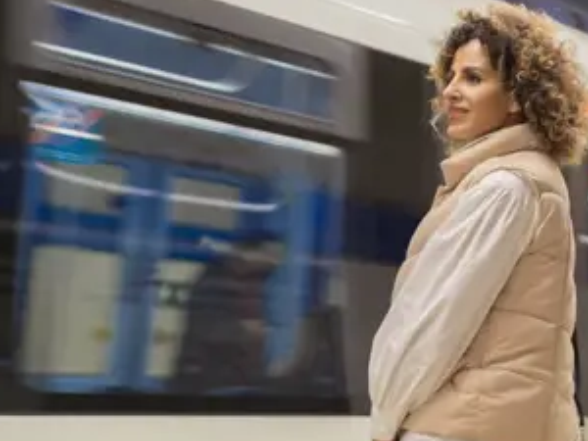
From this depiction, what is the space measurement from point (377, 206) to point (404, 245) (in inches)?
6.4

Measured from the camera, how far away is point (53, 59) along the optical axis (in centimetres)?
316

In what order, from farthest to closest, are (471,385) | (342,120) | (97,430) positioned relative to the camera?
(342,120), (97,430), (471,385)

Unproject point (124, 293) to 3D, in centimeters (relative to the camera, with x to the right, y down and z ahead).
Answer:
(-38, 16, 323)

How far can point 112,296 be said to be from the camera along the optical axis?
321 cm

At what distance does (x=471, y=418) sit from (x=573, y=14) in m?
2.78

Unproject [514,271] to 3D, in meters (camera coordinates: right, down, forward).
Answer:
(0.38, 0.09, 2.43)

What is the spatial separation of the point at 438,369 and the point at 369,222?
152 cm

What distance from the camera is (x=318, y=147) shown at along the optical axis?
3722mm

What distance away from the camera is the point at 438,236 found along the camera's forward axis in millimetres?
2423

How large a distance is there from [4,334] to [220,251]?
64 centimetres

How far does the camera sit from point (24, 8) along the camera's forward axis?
3106 millimetres

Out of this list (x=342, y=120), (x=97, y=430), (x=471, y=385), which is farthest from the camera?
(x=342, y=120)

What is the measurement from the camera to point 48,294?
308 centimetres

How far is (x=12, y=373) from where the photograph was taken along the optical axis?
2975 mm

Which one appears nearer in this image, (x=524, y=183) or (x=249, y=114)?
(x=524, y=183)

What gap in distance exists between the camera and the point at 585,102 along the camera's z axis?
8.61 ft

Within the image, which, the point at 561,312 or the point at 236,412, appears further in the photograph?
the point at 236,412

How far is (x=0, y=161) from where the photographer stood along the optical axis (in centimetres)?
302

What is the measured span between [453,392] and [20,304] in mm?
1060

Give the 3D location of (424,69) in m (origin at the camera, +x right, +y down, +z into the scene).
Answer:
(0.38, -0.44, 4.11)

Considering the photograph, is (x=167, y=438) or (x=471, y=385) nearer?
(x=471, y=385)

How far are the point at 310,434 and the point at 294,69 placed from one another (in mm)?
927
